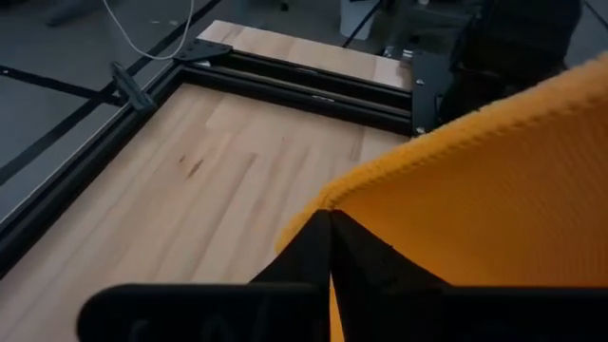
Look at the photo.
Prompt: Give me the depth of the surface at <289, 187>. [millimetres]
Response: Maybe 317 mm.

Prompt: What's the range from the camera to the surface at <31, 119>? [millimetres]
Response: That's 1508 mm.

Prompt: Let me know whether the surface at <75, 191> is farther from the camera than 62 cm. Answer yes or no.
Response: No.

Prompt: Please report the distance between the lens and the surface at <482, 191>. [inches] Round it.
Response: 4 in.

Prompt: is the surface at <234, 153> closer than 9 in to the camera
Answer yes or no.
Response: No.

